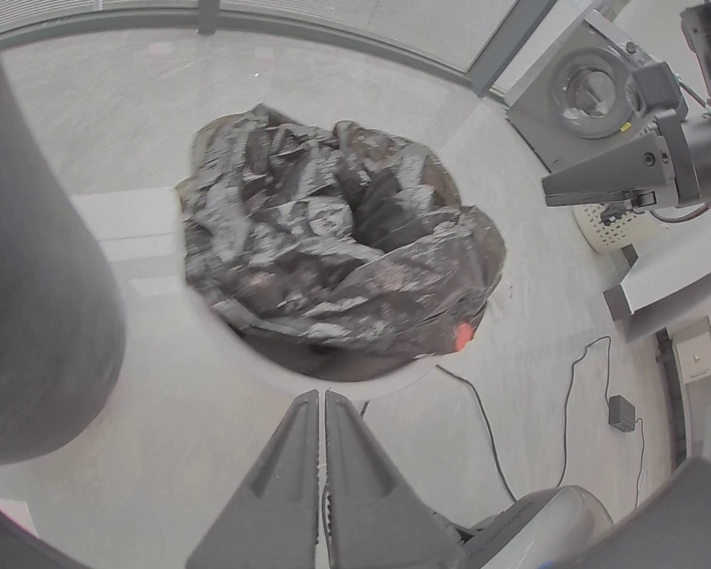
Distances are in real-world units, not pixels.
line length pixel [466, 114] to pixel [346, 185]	117.1 centimetres
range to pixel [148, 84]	42.6 centimetres
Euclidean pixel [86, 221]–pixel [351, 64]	98.5 centimetres
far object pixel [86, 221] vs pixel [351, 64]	pixel [351, 64]
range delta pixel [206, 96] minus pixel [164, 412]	20.9 centimetres
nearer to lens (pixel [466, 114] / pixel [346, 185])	pixel [346, 185]
